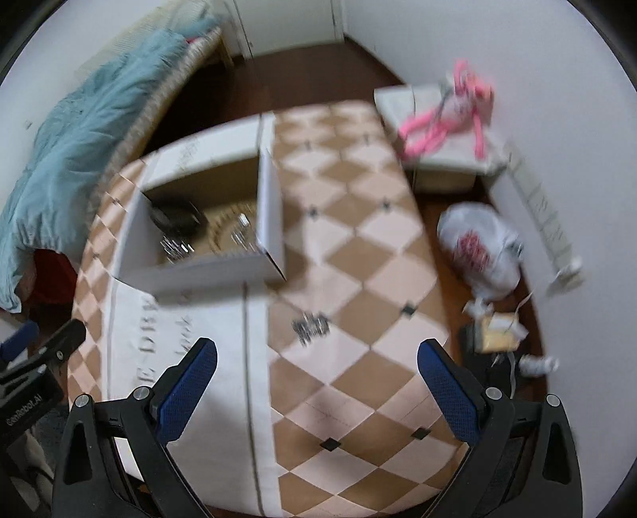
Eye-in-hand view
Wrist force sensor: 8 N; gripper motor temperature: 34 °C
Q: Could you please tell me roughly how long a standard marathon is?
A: A standard marathon is about 42.2 kilometres long.
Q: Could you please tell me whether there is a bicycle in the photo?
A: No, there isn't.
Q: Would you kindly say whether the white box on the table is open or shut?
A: It is open.
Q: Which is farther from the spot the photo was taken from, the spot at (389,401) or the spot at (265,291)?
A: spot at (265,291)
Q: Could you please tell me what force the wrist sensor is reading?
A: 8 N
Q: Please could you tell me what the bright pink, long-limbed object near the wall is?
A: It appears to be a pink soft toy.
